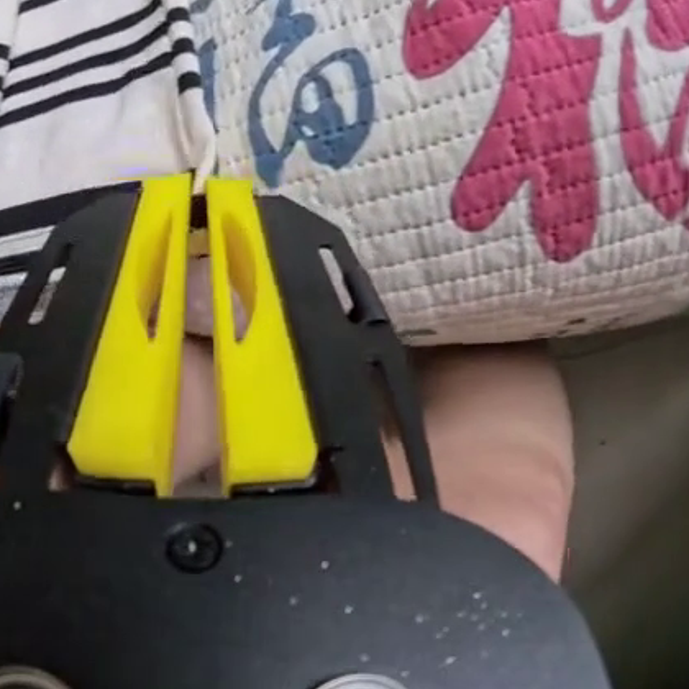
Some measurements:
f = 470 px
By my estimate, the surface at (66, 158) is 194 mm from the camera.
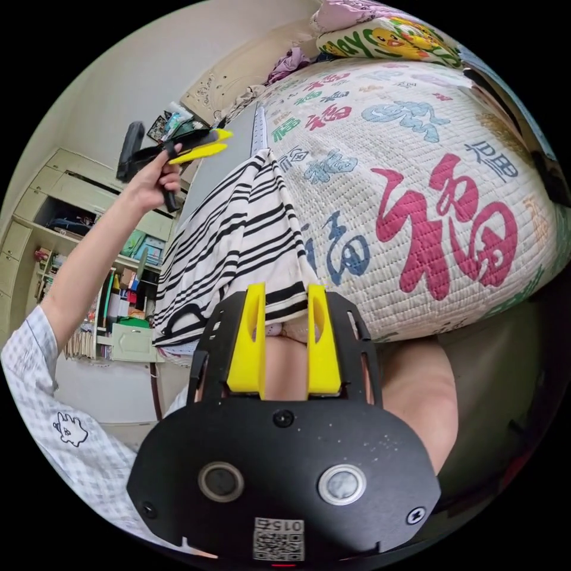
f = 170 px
By my estimate, the surface at (191, 245) is 427 mm from the camera.
